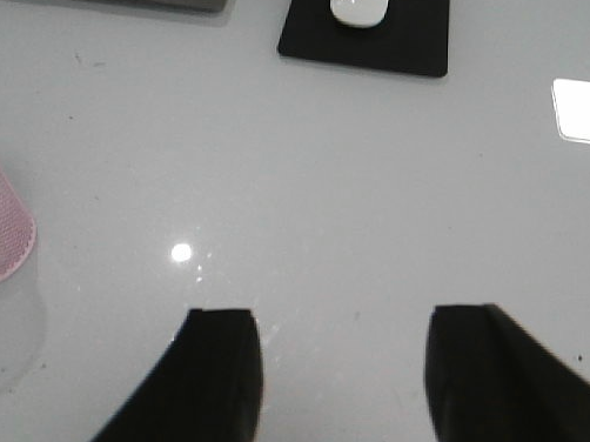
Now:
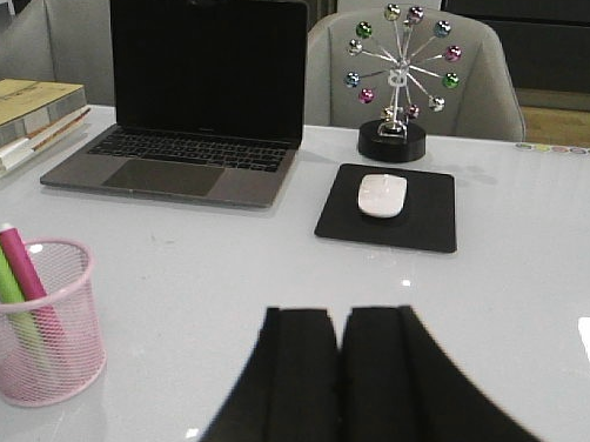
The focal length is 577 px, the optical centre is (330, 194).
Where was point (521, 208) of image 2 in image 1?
[527, 9]
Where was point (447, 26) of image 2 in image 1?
out of view
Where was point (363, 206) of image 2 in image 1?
[337, 11]
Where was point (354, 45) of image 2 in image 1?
out of view
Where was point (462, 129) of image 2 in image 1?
out of view
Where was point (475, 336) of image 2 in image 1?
[461, 190]
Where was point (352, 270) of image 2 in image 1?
[323, 104]
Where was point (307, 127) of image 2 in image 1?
out of view
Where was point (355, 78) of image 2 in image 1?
out of view
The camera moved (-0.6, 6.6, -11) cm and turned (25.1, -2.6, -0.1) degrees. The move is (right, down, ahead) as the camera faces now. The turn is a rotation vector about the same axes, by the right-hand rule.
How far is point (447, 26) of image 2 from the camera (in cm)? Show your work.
In image 1: out of view, so can't triangulate
Depth ≈ 81.9 cm
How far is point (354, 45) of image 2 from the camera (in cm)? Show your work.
In image 1: out of view, so can't triangulate
Depth ≈ 85.4 cm
